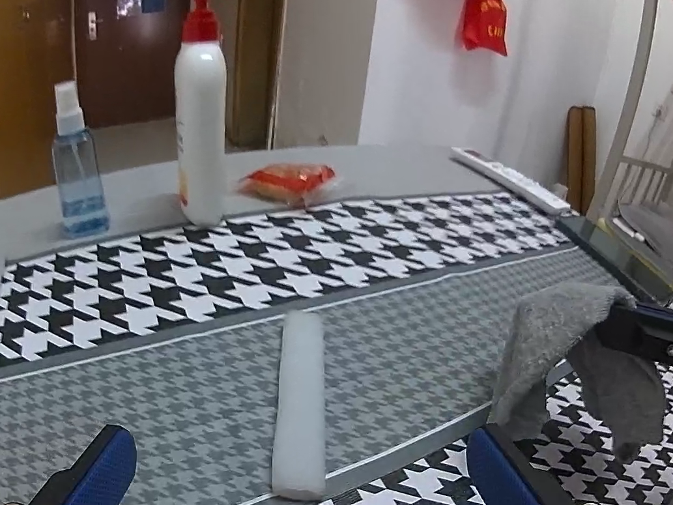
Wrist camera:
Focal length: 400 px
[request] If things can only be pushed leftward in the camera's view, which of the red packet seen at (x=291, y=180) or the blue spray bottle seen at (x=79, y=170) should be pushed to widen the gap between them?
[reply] the blue spray bottle
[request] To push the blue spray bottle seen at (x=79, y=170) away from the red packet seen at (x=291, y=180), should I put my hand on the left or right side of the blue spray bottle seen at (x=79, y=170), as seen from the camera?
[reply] right
